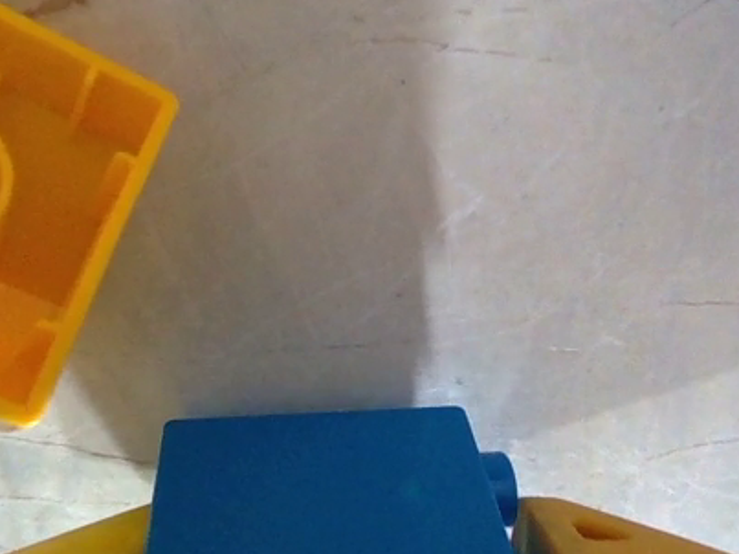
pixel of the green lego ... not in view
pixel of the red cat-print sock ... not in this picture
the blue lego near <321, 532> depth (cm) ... 8.0
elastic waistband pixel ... not found
